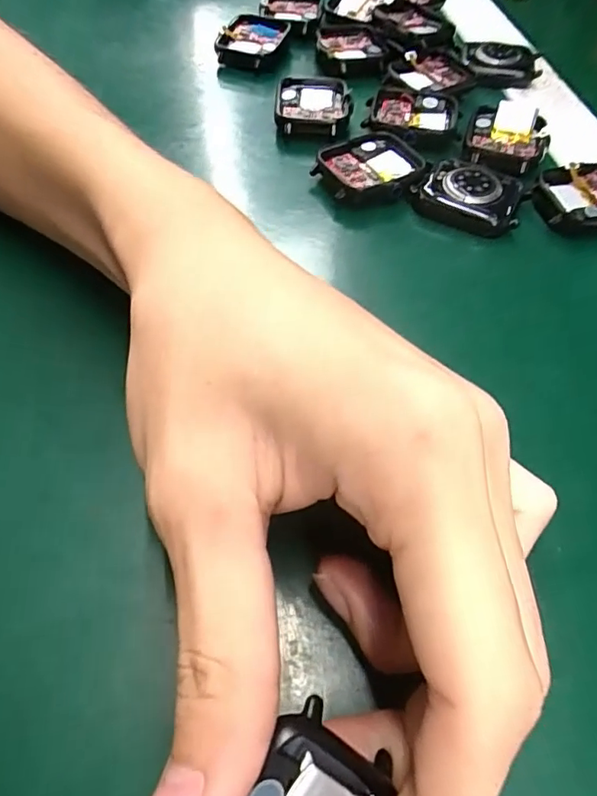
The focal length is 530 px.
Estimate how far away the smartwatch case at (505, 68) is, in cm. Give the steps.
Opposite edges: (461, 57), (538, 57)
Actual span ≈ 4.4 cm
Span in pixels = 538 - 461 = 77 px
Depth = focal length · actual span / span in pixels = 530 · 4.4 / 77 = 30.3 cm
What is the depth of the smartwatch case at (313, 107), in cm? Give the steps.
Opposite edges: (274, 107), (353, 107)
Actual span ≈ 4.0 cm
Span in pixels = 353 - 274 = 79 px
Depth = focal length · actual span / span in pixels = 530 · 4.0 / 79 = 26.8 cm
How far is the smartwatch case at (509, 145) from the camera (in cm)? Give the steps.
Opposite edges: (463, 141), (550, 141)
Actual span ≈ 4.1 cm
Span in pixels = 550 - 463 = 87 px
Depth = focal length · actual span / span in pixels = 530 · 4.1 / 87 = 25.0 cm
